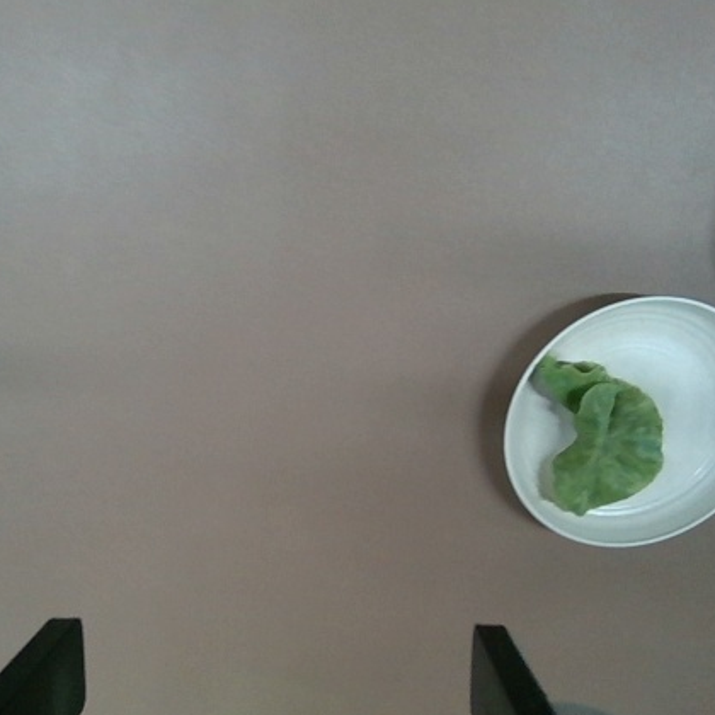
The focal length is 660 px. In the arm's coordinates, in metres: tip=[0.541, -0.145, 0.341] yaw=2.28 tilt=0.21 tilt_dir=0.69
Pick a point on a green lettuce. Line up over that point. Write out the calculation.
Green lettuce: at (612, 460)
Spot straight below the gripper: (307, 354)
Gap right in the picture: about 0.233 m
Gap up in the picture: about -0.086 m
Picture right, in the arm's axes = (cos(yaw), sin(yaw)) = (cos(2.28), sin(2.28)) = (-0.651, 0.759)
Picture up, in the arm's axes = (-sin(yaw), cos(yaw)) = (-0.759, -0.651)
Move = gap right * picture right + gap up * picture up = 0.233 * (-0.651, 0.759) + (-0.086) * (-0.759, -0.651) = (-0.086, 0.233) m
New position = tip + move = (0.541, -0.145) + (-0.086, 0.233) = (0.455, 0.088) m
Distance to move = sqrt((-0.086)^2 + 0.233^2) = 0.248 m
Lined up before the move (within 0.02 m)? 0.248 >= 0.02, so no
